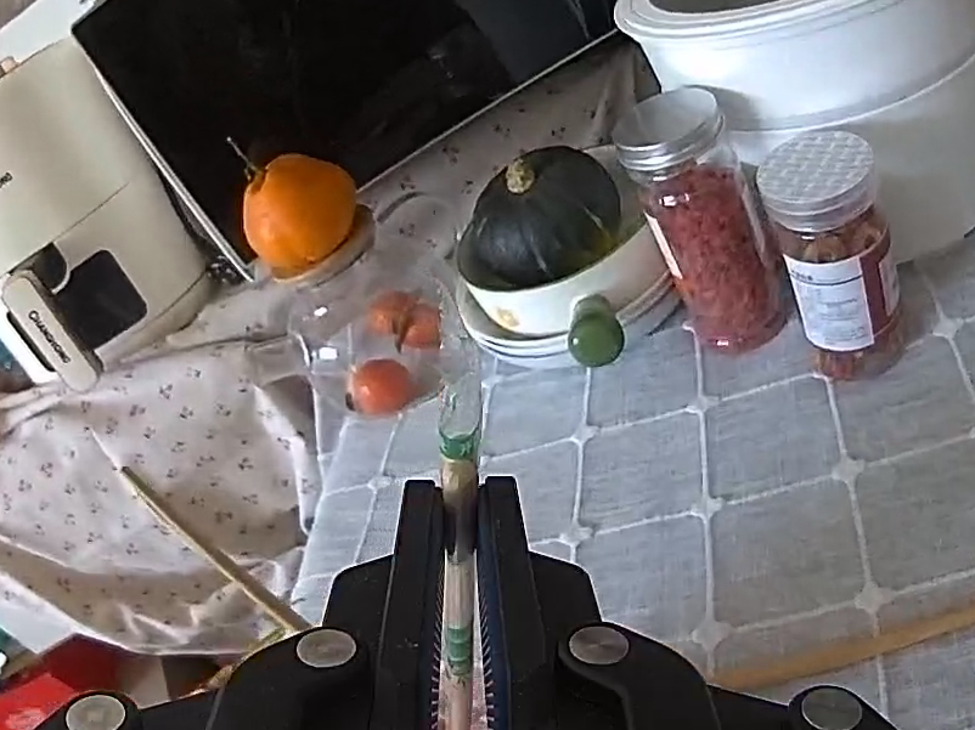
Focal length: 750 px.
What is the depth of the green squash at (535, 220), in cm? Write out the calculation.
True span ≈ 7.9 cm
Edges: (514, 160), (557, 279)
Span in the image = √((557 − 514)² + (279 − 160)²) = 127 px
Distance = focal length × true span / span in the image = 750 × 7.9 / 127 = 46.7 cm
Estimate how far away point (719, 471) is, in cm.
36.1
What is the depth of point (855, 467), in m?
0.32
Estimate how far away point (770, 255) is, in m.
0.39
